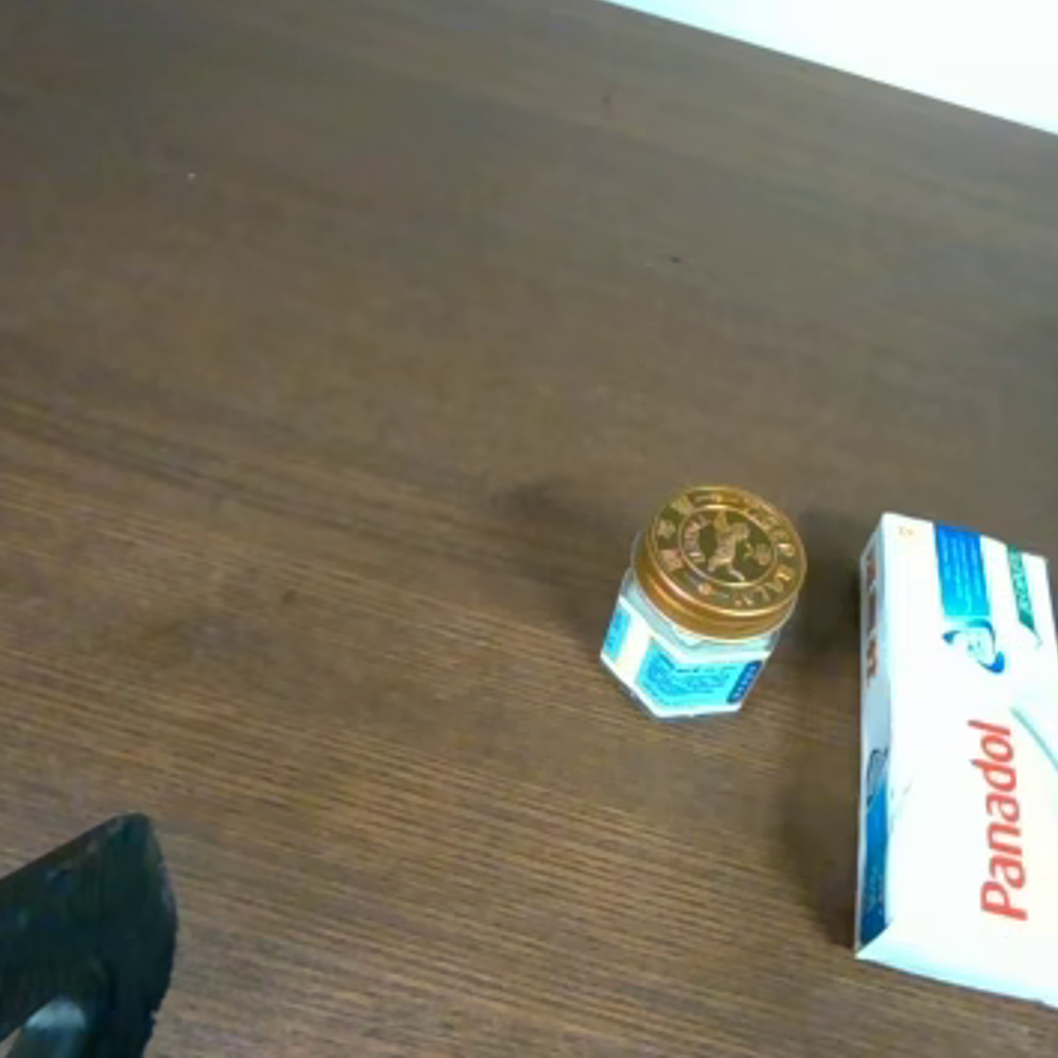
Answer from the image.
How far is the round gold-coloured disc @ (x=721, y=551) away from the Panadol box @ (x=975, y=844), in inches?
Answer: 3.4 in
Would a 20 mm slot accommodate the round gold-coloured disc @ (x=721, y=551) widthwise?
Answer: Nope
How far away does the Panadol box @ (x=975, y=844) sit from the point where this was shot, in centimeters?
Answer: 21.6 cm
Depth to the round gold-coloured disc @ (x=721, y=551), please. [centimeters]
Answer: 22.4 cm
